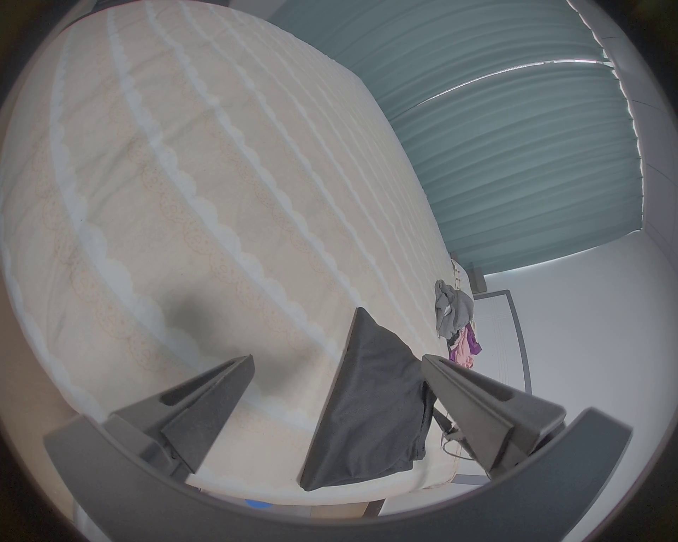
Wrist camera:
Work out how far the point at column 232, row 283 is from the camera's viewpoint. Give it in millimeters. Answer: approx. 124 millimeters
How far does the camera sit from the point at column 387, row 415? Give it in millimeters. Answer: approx. 201 millimeters
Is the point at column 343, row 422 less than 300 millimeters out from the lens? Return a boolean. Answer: true
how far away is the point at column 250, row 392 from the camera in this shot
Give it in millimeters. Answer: approx. 112 millimeters
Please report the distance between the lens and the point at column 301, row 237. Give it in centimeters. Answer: approx. 18.7 centimeters
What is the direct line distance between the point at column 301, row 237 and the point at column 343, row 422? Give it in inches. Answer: approx. 7.6 inches
